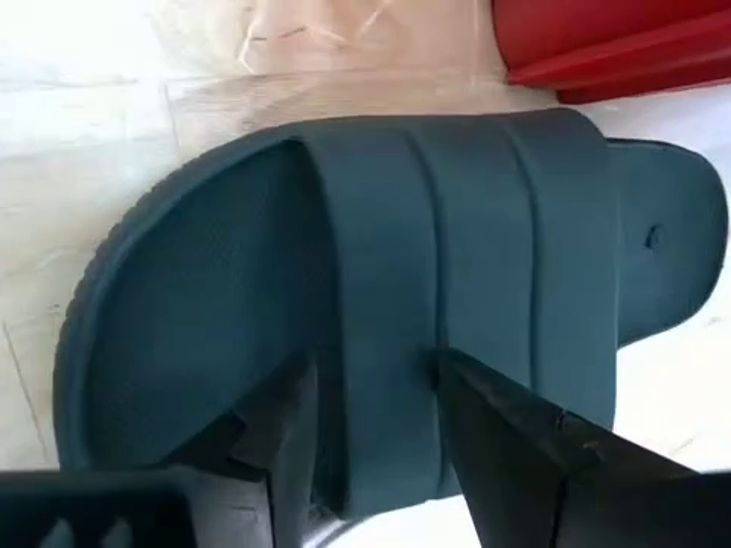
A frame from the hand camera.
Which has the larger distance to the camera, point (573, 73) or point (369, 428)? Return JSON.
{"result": "point (573, 73)"}
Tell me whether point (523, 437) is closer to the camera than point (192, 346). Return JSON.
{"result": true}
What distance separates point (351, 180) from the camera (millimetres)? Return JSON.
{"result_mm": 108}
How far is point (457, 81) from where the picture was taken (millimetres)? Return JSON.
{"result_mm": 166}
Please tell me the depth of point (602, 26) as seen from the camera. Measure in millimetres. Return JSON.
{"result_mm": 141}
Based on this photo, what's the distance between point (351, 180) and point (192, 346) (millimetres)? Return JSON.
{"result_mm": 53}
